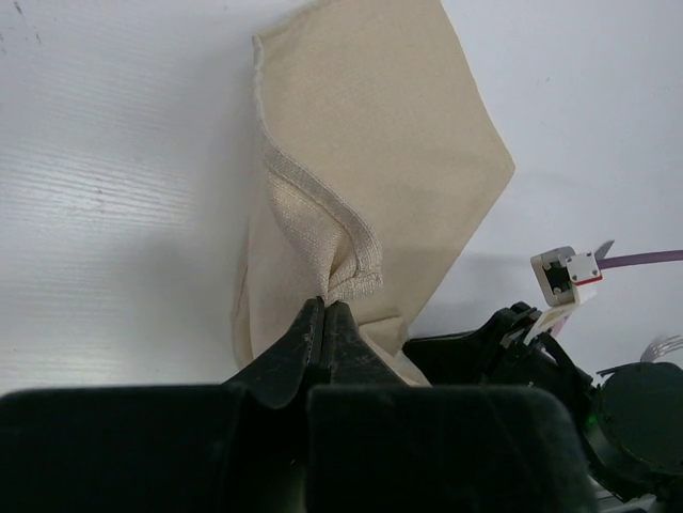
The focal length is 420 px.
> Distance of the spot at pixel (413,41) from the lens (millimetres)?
Around 403 millimetres.
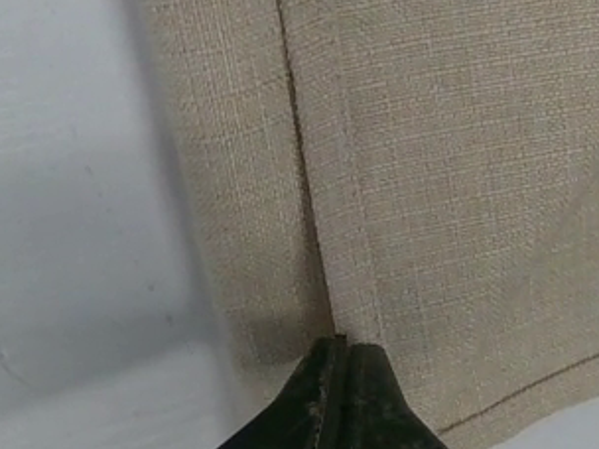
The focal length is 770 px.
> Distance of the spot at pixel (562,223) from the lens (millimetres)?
Around 175 millimetres.
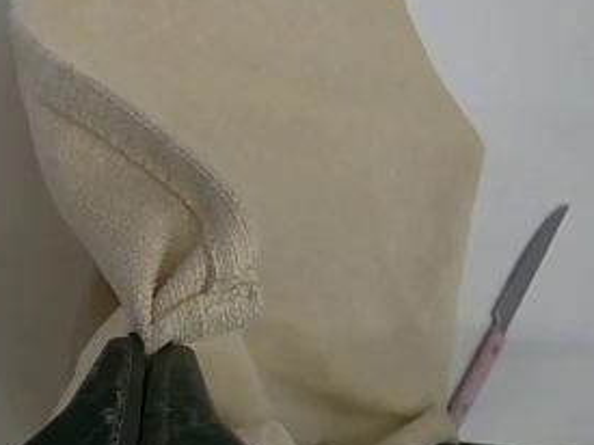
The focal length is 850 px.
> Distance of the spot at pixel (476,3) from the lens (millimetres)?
Around 568 millimetres.
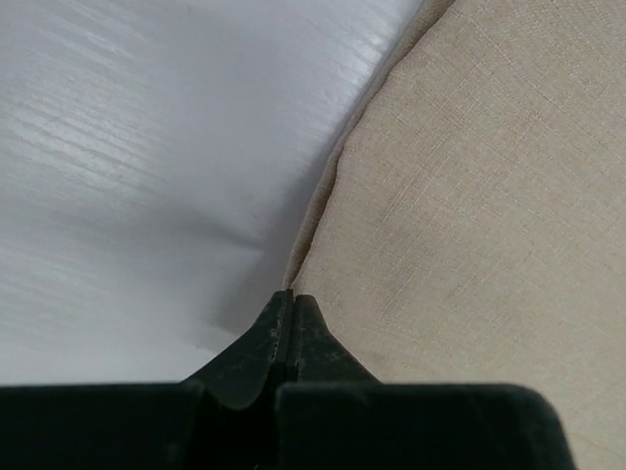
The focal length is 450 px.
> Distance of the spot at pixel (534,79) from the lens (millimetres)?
Around 157 millimetres.
